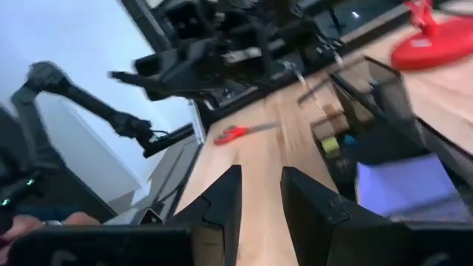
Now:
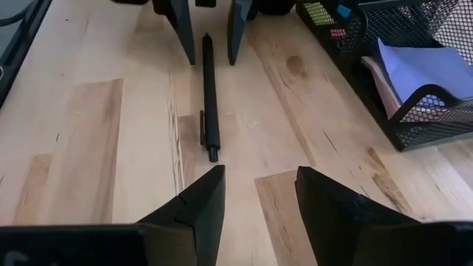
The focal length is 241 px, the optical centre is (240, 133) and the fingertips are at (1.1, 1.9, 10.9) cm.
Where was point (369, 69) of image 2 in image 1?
[354, 187]
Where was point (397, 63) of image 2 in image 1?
[373, 184]
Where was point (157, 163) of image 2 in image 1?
out of view
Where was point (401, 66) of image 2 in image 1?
[376, 185]
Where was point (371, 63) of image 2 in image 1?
[356, 182]
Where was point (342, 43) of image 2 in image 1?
[341, 169]
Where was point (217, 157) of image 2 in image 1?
out of view
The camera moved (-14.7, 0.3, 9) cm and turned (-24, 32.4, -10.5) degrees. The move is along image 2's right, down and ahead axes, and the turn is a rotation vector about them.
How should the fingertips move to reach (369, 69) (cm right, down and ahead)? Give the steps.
Match in image 1: (354, 187)
Lens distortion: small
Without the rotation = (354, 187) rotated by (24, -32.4, 10.5) degrees = (207, 88)
Shift in x = 207 - 369 = -162 px
Pixels from centre = 207 - 240 = -33 px
Depth = (focal length × move right - pixels from centre × move ahead) / shift = (241 × (-14.7) - (-33) × 9) / (-162) = (-3542.7 - (-297)) / (-162) = -3245.7 / (-162) = 20.0 cm
Right of the camera = (x - centre x) × depth / focal length = (369 - 240) × 20.0 / 241 = 10.7 cm
Down from the camera = (y - centre y) × depth / focal length = (69 - 133) × 20.0 / 241 = -5.3 cm
From the fingertips = (right, down, depth) - fingertips = (10.7, -5.3, 20.0) - (1.1, 1.9, 10.9) = (9.6, -7.2, 9.1) cm
Would the fingertips close on that exact spot? no
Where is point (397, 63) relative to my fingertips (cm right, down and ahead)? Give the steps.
Match in image 1: (373, 184)
Lens distortion: small
Without the rotation = (373, 184) rotated by (24, -32.4, 10.5) degrees = (223, 88)
Shift in x = 223 - 397 = -174 px
Pixels from centre = 223 - 240 = -17 px
Depth = (focal length × move right - pixels from centre × move ahead) / shift = (241 × (-14.7) - (-17) × 9) / (-174) = (-3542.7 - (-153)) / (-174) = -3389.7 / (-174) = 19.5 cm
Right of the camera ≈ 12.9 cm
Down from the camera ≈ -5.7 cm
From the fingertips = (right, down, depth) - fingertips = (12.9, -5.7, 19.5) - (1.1, 1.9, 10.9) = (11.8, -7.6, 8.6) cm
Would the fingertips close on that exact spot? no
